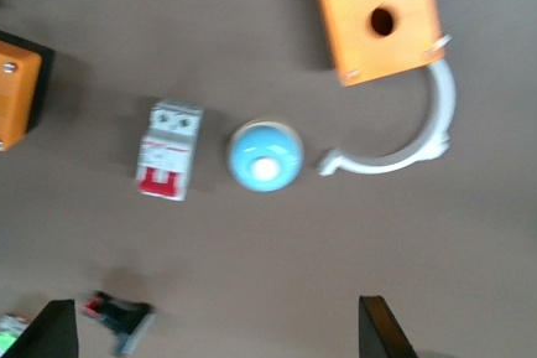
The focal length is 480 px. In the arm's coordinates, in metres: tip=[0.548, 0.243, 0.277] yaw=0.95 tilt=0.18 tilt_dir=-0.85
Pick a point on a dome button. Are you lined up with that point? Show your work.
Dome button: at (265, 155)
Going straight down, the gripper lands at: (246, 109)
Offset right in the image ≈ 0.017 m
Offset up in the image ≈ -0.030 m
Image right, in the arm's axes = (cos(yaw), sin(yaw)) = (cos(0.95), sin(0.95)) = (0.582, 0.813)
Image up, in the arm's axes = (-sin(yaw), cos(yaw)) = (-0.813, 0.582)
Move = offset right × image right + offset up × image up = 0.017 × (0.582, 0.813) + (-0.030) × (-0.813, 0.582) = (0.034, -0.004) m
New position = tip + move = (0.548, 0.243) + (0.034, -0.004) = (0.582, 0.239) m
Length of the move = √(0.034² + (-0.004)²) = 0.034 m
Lined up (within 0.02 m)? 0.034 ≥ 0.02, so no
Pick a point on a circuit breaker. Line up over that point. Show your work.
Circuit breaker: at (168, 150)
Going straight down, the gripper lands at: (246, 109)
Offset right in the image ≈ -0.058 m
Offset up in the image ≈ -0.015 m
Image right, in the arm's axes = (cos(yaw), sin(yaw)) = (cos(0.95), sin(0.95)) = (0.582, 0.813)
Image up, in the arm's axes = (-sin(yaw), cos(yaw)) = (-0.813, 0.582)
Move = offset right × image right + offset up × image up = -0.058 × (0.582, 0.813) + (-0.015) × (-0.813, 0.582) = (-0.022, -0.056) m
New position = tip + move = (0.548, 0.243) + (-0.022, -0.056) = (0.526, 0.187) m
Length of the move = √((-0.022)² + (-0.056)²) = 0.060 m
Lined up before moving (within 0.02 m)? 0.060 ≥ 0.02, so no
